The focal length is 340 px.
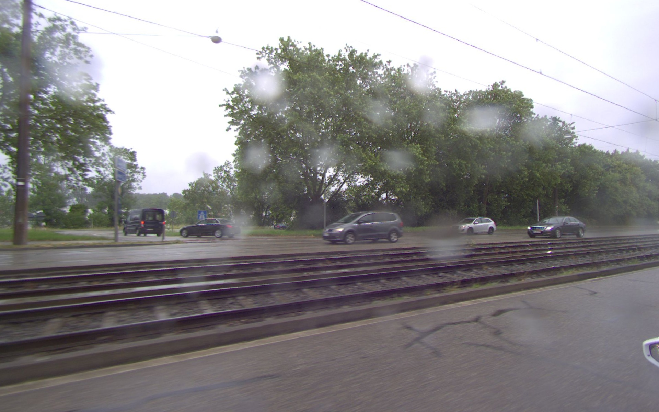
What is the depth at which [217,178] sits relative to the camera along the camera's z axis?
3087 inches

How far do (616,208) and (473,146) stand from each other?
36127mm

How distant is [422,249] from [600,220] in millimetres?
58953

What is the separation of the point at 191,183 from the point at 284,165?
2034 inches

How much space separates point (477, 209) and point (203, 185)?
56.0 meters

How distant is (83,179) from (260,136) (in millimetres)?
17226

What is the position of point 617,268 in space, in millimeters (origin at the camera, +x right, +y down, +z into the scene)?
(7493, 1517, 8860)

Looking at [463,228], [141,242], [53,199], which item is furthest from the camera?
[53,199]

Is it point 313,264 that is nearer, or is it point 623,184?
point 313,264

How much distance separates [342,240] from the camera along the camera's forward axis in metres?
18.2

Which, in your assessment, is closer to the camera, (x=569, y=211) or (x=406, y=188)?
(x=406, y=188)

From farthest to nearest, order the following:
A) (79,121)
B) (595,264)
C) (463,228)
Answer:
(463,228) → (79,121) → (595,264)

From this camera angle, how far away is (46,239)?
1902 cm

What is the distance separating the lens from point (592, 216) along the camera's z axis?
55.4 m

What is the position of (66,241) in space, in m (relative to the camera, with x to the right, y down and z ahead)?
(-12.65, 1.52, 16.09)

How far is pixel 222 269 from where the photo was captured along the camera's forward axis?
29.7 feet

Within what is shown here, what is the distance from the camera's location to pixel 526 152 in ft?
133

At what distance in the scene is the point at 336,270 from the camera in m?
8.15

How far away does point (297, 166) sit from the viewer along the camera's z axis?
3205 cm

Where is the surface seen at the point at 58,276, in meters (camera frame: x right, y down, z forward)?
(-6.00, 1.44, 7.40)

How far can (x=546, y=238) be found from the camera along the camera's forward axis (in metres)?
19.4

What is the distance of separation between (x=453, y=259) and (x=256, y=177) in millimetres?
25648

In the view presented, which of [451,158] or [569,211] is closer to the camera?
[451,158]
